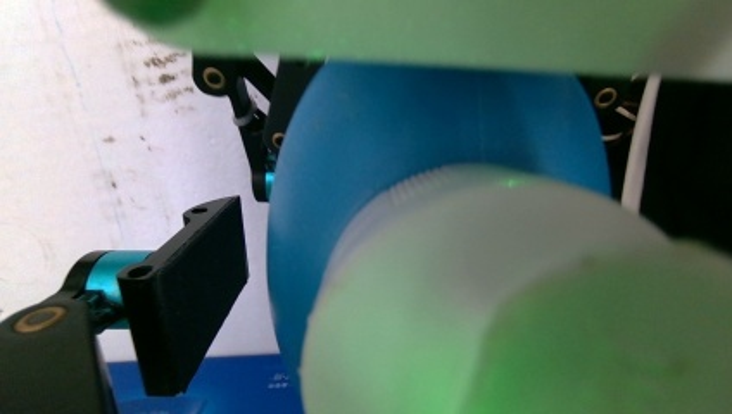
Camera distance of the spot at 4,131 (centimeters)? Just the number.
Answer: 25.3
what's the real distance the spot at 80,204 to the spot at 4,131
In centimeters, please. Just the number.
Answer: 6.5
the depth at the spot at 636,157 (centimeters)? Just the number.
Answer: 32.3
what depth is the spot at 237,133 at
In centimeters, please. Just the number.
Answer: 25.2
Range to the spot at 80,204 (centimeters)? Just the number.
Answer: 26.7
